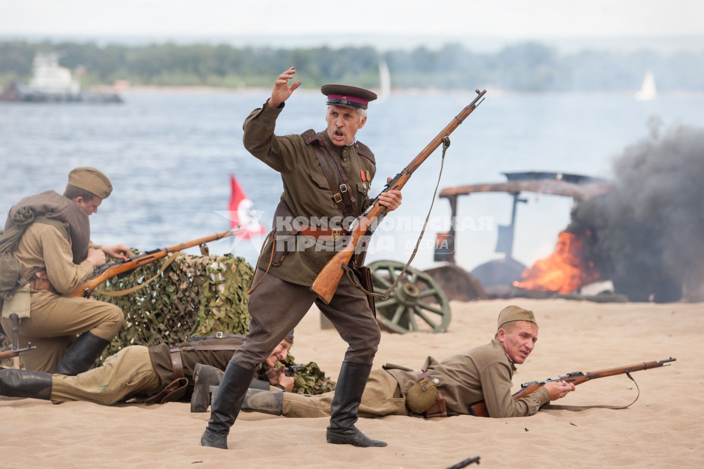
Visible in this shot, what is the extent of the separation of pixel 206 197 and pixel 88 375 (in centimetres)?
6928

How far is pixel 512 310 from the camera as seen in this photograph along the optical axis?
1048cm

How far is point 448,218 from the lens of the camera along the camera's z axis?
3781 cm

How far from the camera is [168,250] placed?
12.4 m

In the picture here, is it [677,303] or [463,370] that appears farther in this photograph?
[677,303]

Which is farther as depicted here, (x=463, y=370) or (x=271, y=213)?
(x=271, y=213)

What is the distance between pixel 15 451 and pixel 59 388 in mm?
2174

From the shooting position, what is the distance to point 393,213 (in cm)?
5106

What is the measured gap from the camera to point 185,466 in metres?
7.79

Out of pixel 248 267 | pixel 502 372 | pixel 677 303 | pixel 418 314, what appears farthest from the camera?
pixel 677 303

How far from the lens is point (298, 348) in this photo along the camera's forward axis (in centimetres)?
1518

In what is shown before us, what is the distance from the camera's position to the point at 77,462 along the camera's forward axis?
800 centimetres

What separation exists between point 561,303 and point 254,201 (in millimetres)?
52844

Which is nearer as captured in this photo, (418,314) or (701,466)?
(701,466)

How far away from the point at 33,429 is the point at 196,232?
5602 cm

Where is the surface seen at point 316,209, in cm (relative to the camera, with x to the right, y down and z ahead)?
(-19, -14, 861)

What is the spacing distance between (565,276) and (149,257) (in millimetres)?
12116

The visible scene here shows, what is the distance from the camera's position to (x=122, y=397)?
10.6 metres

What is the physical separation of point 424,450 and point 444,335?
25.5 ft

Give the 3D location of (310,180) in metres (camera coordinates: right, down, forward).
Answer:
(-0.23, -0.29, 8.55)

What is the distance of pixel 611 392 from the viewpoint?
12.1 m

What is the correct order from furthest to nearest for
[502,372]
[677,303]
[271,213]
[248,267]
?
[271,213], [677,303], [248,267], [502,372]

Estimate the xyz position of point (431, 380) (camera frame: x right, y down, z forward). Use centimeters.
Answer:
(52, 95, 1034)
